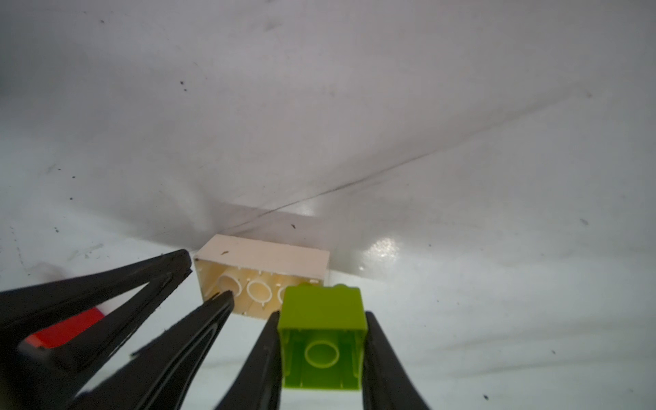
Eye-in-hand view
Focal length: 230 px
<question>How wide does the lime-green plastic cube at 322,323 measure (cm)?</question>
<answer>About 3.0 cm</answer>
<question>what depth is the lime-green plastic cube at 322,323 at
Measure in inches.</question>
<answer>About 3.2 in</answer>
